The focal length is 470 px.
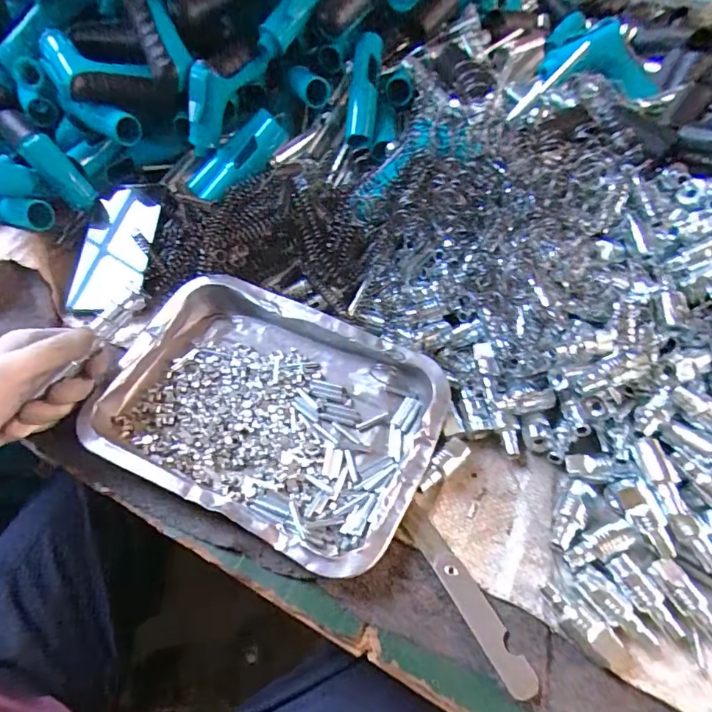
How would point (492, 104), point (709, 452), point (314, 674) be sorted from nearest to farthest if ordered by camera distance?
1. point (709, 452)
2. point (314, 674)
3. point (492, 104)

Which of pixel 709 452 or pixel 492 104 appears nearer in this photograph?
pixel 709 452

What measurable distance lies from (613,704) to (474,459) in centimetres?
16.7

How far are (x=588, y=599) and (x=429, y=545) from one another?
10.4 cm

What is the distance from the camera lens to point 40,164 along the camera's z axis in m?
0.479

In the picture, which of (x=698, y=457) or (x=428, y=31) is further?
(x=428, y=31)

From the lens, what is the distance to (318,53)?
1.706 ft

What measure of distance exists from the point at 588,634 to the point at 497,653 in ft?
0.184

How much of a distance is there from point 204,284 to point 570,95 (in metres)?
0.403

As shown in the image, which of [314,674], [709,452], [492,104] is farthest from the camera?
[492,104]

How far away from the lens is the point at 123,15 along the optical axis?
467mm

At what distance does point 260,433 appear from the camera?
0.378 metres

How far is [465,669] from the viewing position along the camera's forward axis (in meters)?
0.287

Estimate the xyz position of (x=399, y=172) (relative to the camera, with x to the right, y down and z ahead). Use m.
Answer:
(0.039, -0.165, 0.417)

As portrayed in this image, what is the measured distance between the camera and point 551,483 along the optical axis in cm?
35.7

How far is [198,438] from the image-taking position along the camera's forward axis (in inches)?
14.60

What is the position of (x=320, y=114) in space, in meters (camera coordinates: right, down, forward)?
(-0.040, -0.269, 0.517)

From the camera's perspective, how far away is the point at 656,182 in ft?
1.314

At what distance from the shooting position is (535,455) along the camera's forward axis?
36.9 cm

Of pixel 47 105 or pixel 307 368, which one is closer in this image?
pixel 307 368

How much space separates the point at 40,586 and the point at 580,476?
1.785ft

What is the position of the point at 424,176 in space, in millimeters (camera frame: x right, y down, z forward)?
(59, -156, 405)

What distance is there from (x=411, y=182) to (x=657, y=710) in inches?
16.22
